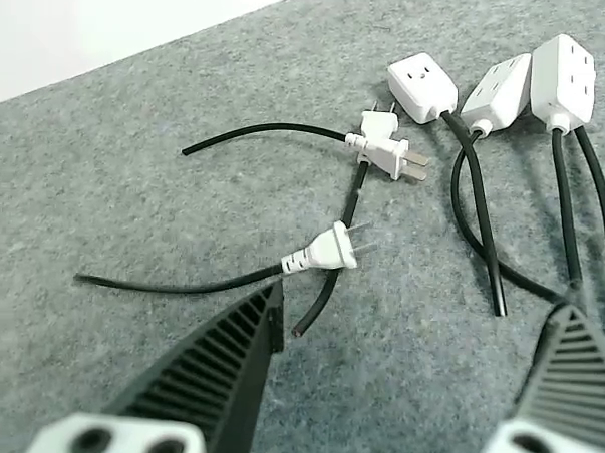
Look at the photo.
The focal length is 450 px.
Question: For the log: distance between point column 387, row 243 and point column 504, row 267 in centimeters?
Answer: 5.8

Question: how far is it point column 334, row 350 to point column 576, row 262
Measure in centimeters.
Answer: 12.2

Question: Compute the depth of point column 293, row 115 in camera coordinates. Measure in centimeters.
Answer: 32.1

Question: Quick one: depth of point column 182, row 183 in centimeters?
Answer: 30.6

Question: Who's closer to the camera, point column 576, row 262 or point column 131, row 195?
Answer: point column 576, row 262

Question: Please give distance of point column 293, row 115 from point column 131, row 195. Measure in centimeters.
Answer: 12.4

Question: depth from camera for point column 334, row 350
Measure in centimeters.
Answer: 21.9

